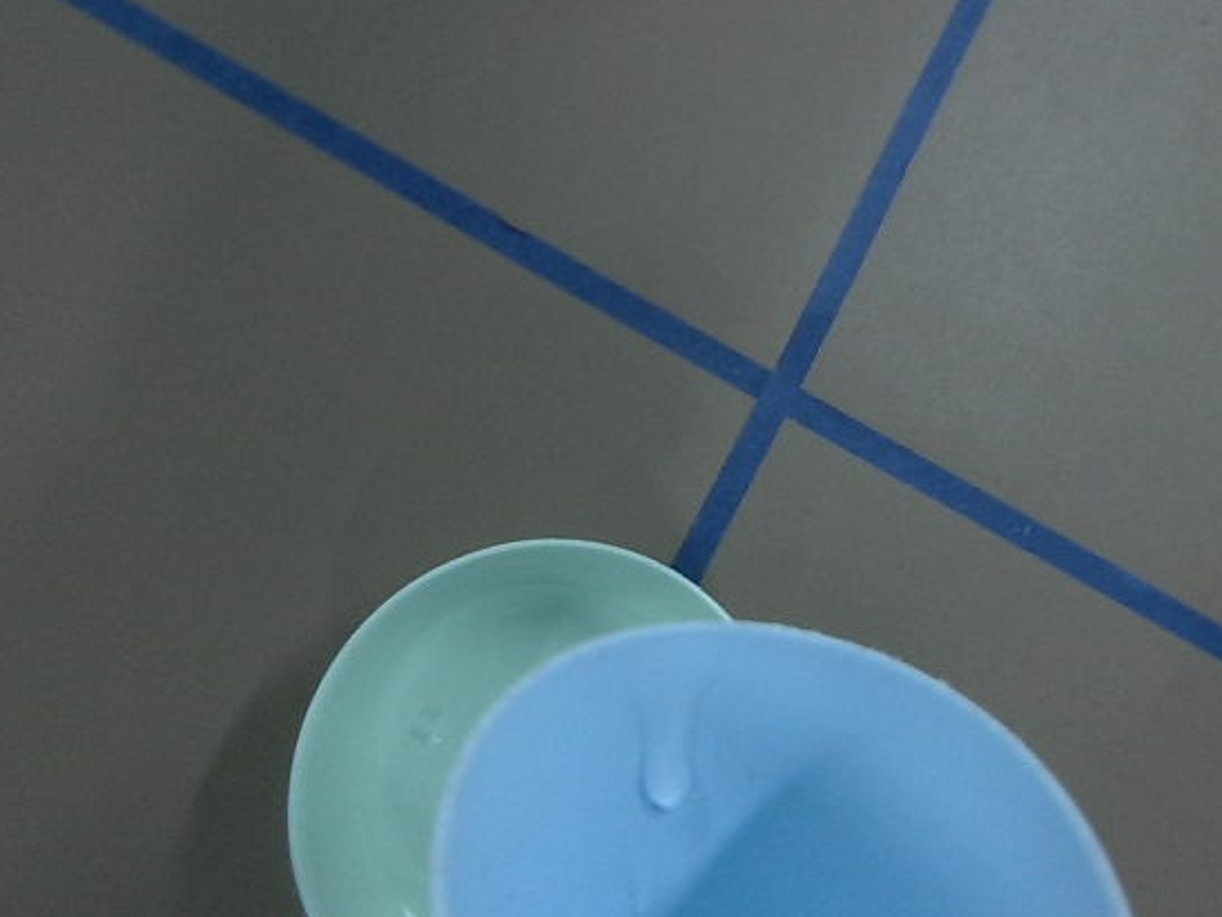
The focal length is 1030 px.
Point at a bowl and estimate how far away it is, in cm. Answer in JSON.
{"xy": [395, 744], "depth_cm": 27.6}
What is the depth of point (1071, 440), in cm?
32.2
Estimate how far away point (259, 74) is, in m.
0.300
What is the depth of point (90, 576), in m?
0.277
